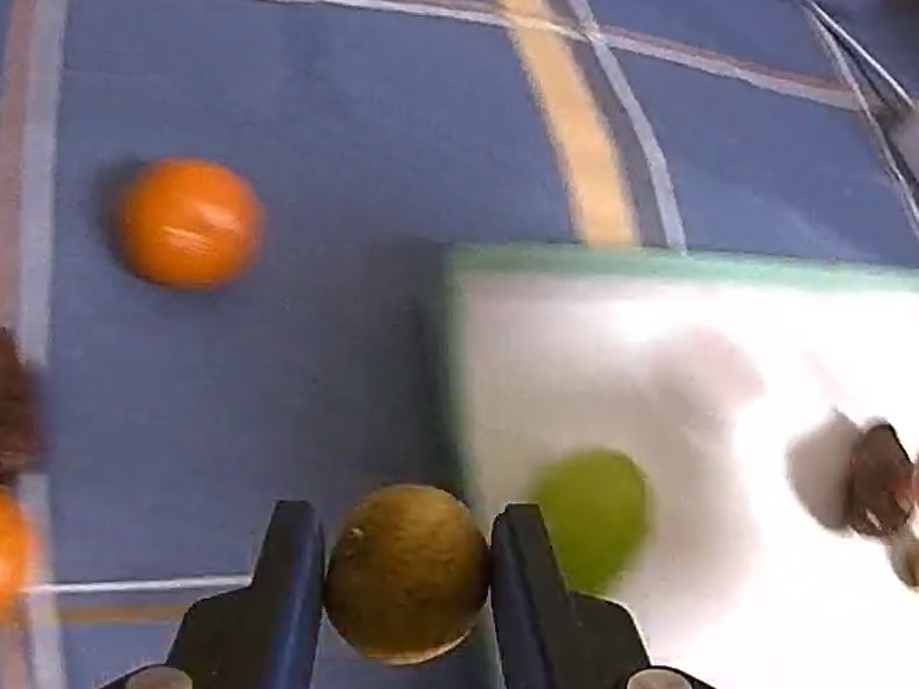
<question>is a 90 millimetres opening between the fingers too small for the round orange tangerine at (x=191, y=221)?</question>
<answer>No</answer>
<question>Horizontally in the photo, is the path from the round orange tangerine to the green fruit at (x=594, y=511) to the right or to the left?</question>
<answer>Right</answer>
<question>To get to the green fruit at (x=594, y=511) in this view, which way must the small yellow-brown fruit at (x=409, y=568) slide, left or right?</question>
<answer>Right</answer>
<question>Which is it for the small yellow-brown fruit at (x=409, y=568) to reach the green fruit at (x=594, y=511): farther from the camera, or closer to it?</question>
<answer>Farther</answer>
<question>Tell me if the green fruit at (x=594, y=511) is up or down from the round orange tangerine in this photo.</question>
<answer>Down</answer>
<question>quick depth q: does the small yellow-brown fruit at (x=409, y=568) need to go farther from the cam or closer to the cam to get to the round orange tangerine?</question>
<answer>Farther</answer>
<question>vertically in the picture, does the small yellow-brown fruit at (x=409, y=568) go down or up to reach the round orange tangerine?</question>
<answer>Up</answer>
